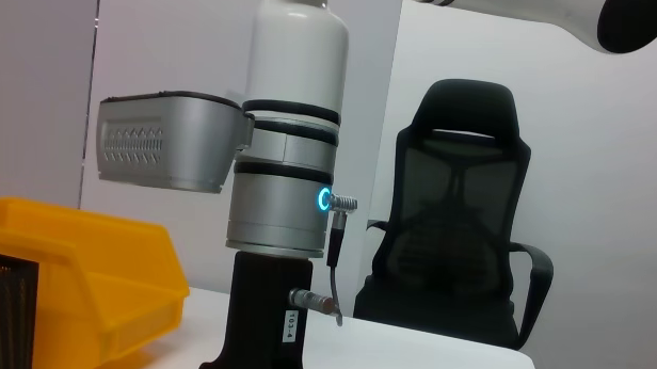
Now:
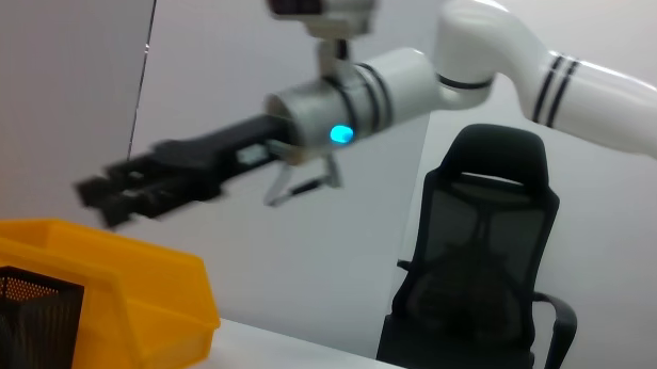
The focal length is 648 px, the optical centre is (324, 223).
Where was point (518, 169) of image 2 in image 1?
[489, 122]
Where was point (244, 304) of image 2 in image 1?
[217, 272]
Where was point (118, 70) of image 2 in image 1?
[67, 41]
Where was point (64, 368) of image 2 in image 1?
[27, 345]
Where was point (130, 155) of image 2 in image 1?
[87, 128]
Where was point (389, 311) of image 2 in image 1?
[370, 272]
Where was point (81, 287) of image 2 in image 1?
[35, 263]
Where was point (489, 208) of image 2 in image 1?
[461, 163]
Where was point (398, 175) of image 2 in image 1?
[362, 132]
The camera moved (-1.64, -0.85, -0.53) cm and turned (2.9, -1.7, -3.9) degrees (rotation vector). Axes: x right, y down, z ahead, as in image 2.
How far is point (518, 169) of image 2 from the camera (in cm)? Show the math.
Match in image 1: (489, 122)
Lens distortion: small
Corrected for the turn = (489, 122) rotated by (-2.9, 1.7, 3.9) degrees = (514, 167)
Shift in x = 514 - 518 = -4 px, too small to triangulate
Estimated depth ≈ 219.8 cm
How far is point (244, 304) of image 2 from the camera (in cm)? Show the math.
Match in image 1: (217, 272)
Lens distortion: small
Corrected for the turn = (217, 272) rotated by (-2.9, 1.7, 3.9) degrees = (232, 298)
Shift in x = 232 - 244 = -12 px
Pixels from centre = 232 - 324 = -92 px
Depth = (focal length × move right - pixels from centre × move ahead) / shift = (648 × (-1.64) - (-92) × (-0.53)) / (-12) = (-1062.72 - 48.76) / (-12) = -1111.48 / (-12) = 92.6 cm
